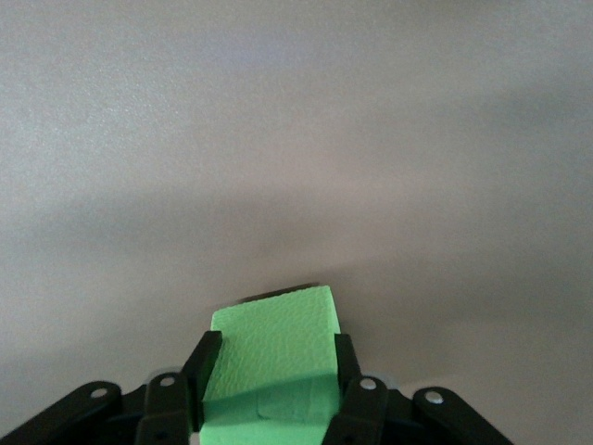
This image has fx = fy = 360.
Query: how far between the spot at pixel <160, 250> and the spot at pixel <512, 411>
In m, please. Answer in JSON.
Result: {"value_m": 0.220}
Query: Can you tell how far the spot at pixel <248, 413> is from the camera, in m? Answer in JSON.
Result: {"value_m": 0.123}
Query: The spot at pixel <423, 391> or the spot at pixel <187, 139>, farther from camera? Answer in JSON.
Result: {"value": "spot at pixel <187, 139>"}
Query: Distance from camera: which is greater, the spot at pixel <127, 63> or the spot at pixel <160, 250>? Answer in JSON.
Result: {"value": "spot at pixel <160, 250>"}
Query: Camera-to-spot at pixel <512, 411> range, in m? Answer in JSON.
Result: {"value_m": 0.209}
